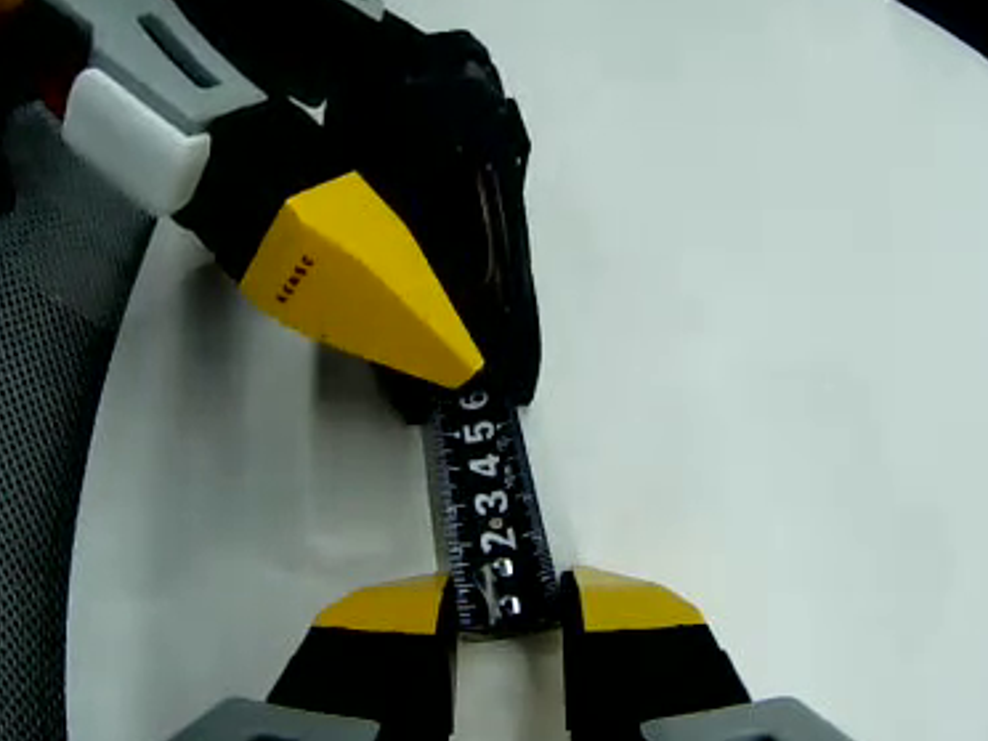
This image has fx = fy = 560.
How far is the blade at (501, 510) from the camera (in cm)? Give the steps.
Actual span ≈ 2.4 cm
Edges: (435, 526), (538, 502)
Apparent span = √((538 - 435)² + (526 - 502)²) = 106 px
Depth = focal length · actual span / apparent span = 560 · 2.4 / 106 = 12.7 cm
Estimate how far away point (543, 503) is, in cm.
13.7
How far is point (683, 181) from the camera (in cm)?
20.8
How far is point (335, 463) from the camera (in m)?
0.151
